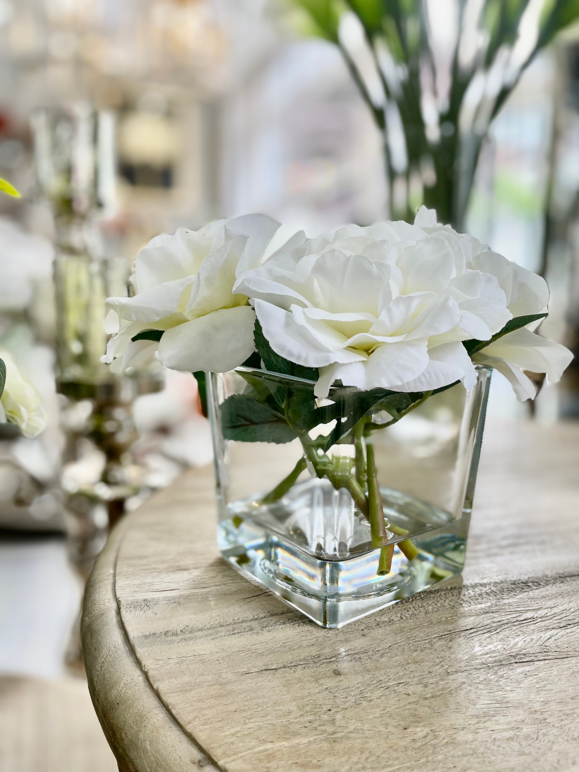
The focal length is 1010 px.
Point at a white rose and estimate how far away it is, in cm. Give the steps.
Pixel: (377, 305)
Edge pixels: (234, 289), (509, 314)
Size in pixels = √((509 − 234)² + (314 − 289)²) = 276 px
Actual size ≈ 12.1 cm
Distance = focal length × actual size / size in pixels = 1010 × 12.1 / 276 = 44.3 cm
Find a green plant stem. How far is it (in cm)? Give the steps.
Pixel: (355, 487)
Edge pixels: (287, 399), (409, 560)
Size in pixels = √((409 − 287)² + (560 − 399)²) = 202 px
Actual size ≈ 10.0 cm
Distance = focal length × actual size / size in pixels = 1010 × 10.0 / 202 = 50.0 cm
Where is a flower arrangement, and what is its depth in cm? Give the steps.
Pixel: (335, 334)
Edge pixels: (111, 323), (570, 353)
Size in pixels = √((570 − 111)² + (353 − 323)²) = 460 px
Actual size ≈ 20.9 cm
Distance = focal length × actual size / size in pixels = 1010 × 20.9 / 460 = 45.9 cm
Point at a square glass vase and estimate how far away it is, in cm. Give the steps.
Pixel: (333, 489)
Edge pixels: (215, 472), (470, 505)
Size in pixels = √((470 − 215)² + (505 − 472)²) = 257 px
Actual size ≈ 13.3 cm
Distance = focal length × actual size / size in pixels = 1010 × 13.3 / 257 = 52.3 cm
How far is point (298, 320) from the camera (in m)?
0.430
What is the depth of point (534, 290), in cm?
47.1
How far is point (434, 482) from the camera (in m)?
0.555
